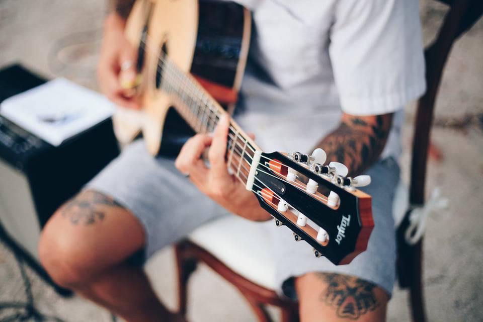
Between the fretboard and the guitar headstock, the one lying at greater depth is the fretboard.
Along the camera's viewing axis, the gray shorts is 99 centimeters out.
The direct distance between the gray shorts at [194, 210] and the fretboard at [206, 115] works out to 19 centimeters.
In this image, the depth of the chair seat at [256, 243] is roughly 95 centimeters.
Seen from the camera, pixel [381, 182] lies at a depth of 95 centimeters.
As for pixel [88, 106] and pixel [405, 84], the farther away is pixel [88, 106].
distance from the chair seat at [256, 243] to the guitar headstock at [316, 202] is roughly 32 centimeters
